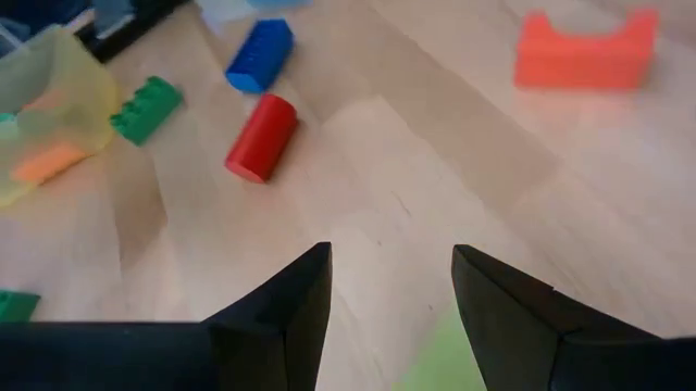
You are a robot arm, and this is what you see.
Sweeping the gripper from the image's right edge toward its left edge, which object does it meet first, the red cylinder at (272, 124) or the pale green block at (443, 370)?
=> the pale green block
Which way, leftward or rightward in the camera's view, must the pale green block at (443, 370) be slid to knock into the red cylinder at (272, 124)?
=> leftward
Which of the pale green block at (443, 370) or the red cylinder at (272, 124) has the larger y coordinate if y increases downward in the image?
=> the pale green block
